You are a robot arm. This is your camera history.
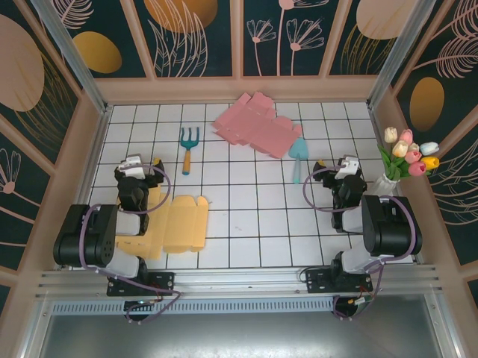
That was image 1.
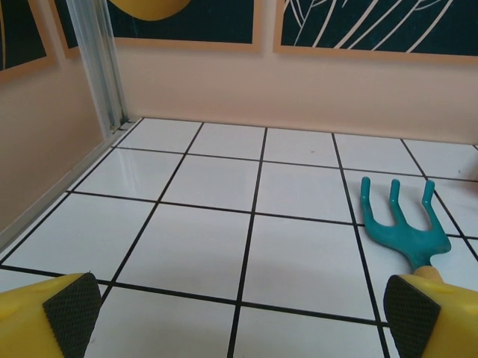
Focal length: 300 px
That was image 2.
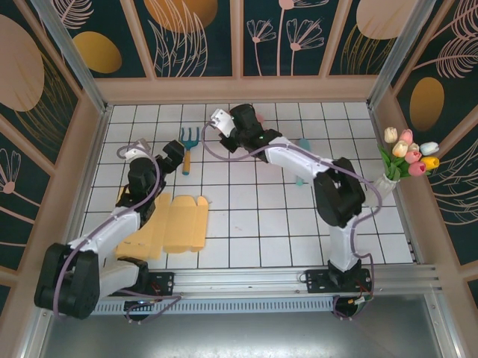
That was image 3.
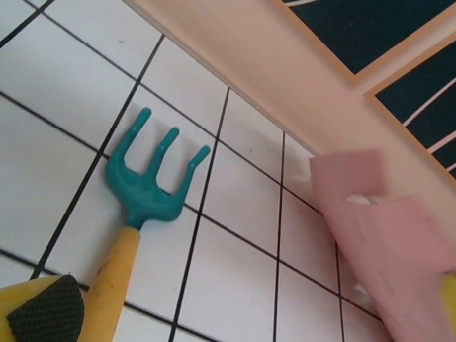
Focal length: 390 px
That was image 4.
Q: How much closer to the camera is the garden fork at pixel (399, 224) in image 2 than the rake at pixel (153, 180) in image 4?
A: 0.04 metres
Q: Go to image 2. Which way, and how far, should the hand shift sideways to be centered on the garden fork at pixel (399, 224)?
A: Right by 0.15 metres
